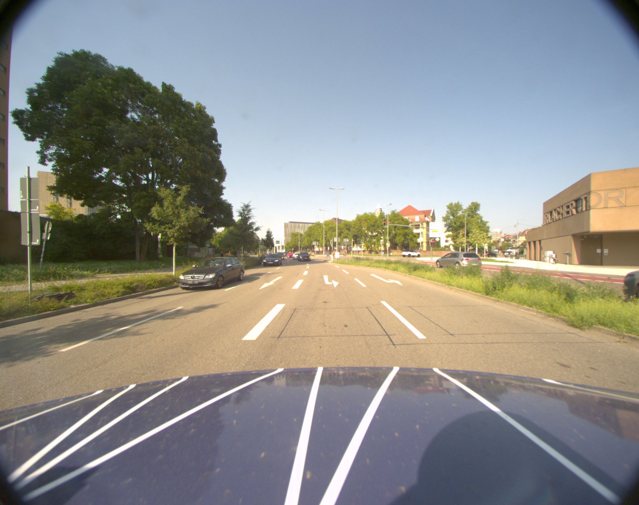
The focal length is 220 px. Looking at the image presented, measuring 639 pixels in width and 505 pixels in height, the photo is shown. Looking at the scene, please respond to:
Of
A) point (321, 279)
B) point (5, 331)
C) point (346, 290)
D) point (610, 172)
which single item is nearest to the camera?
point (5, 331)

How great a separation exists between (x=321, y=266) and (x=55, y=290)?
1899cm

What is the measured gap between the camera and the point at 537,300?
198 inches

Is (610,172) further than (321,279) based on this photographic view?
Yes

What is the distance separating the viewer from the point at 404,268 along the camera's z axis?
1485 centimetres

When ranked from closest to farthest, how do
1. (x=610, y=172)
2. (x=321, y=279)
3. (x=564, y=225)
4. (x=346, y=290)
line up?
1. (x=346, y=290)
2. (x=321, y=279)
3. (x=610, y=172)
4. (x=564, y=225)

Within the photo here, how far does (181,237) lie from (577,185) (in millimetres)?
31848

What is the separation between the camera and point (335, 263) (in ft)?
89.7

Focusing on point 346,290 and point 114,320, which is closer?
point 114,320

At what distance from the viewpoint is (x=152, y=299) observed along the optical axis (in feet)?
28.9

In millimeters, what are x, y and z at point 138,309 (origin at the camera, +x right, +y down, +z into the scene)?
(-5934, 1758, 7311)

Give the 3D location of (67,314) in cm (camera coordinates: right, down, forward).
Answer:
(-725, 170, 643)

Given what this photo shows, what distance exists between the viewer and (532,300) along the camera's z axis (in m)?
5.40

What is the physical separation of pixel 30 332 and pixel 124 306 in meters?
2.45

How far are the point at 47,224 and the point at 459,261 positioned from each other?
37819 mm

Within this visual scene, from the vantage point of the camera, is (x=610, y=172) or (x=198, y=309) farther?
(x=610, y=172)

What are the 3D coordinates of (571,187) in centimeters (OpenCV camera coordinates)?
(2362, -638, 2117)

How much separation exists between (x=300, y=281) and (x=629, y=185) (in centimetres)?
2562

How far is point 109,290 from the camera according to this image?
8347 millimetres

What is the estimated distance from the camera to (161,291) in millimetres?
10065

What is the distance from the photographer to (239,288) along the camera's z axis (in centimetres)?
1095

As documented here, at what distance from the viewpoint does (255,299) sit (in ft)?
27.2

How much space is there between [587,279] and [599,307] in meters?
11.1
